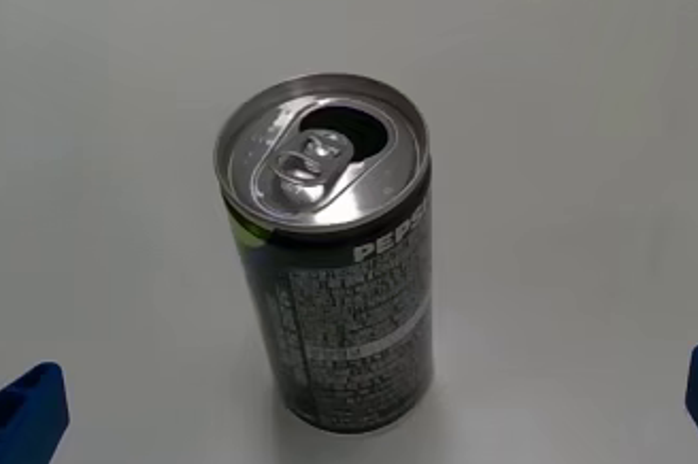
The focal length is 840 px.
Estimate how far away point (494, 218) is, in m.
0.305
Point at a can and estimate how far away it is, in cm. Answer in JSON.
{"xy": [328, 209], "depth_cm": 18.4}
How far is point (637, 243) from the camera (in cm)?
29.5
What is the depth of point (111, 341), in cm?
27.5
